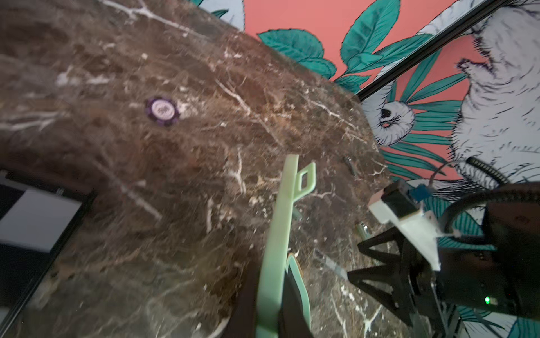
Q: What's the distance to the purple poker chip at pixel 162,111 from the camera position?
a: 130 millimeters
b: 246 millimeters
A: b
Q: Which one's further back, the spot at 135,195 or the spot at 342,247?
a: the spot at 342,247
b: the spot at 135,195
A: a
Q: How far back from the lens is the spot at 355,244?
a: 122 millimeters
b: 393 millimeters
c: 219 millimeters
A: b
